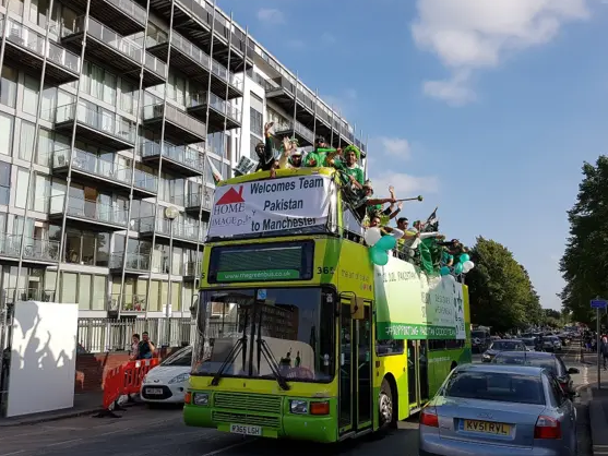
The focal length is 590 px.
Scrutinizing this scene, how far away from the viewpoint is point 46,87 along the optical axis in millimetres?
31842

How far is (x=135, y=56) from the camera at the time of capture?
35636 millimetres

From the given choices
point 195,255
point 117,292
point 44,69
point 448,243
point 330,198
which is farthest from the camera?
point 195,255

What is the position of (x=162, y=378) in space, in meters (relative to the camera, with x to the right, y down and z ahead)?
(-3.48, 3.69, 14.40)

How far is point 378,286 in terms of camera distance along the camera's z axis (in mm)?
9849

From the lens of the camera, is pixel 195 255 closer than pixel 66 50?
No

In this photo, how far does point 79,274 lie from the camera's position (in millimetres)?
33399

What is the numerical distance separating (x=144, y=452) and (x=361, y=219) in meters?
4.99

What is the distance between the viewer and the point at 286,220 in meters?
8.62

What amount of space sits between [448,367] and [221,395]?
721 centimetres

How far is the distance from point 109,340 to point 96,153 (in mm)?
19154

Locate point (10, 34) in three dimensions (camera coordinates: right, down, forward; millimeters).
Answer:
(-14222, -9386, 28556)

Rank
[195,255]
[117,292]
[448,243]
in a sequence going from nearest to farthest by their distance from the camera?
1. [448,243]
2. [117,292]
3. [195,255]

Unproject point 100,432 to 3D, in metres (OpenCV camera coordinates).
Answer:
(-3.80, 3.83, 10.99)

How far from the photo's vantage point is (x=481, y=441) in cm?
627

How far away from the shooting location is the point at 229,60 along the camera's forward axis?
44.4 m

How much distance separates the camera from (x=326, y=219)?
8435mm

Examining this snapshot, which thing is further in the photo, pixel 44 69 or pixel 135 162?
pixel 135 162

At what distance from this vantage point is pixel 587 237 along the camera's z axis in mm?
40851

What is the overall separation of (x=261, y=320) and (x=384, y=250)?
272 cm

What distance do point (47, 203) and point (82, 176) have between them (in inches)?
99.7

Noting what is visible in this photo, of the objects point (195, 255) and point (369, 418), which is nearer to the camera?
point (369, 418)

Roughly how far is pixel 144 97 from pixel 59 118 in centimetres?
743
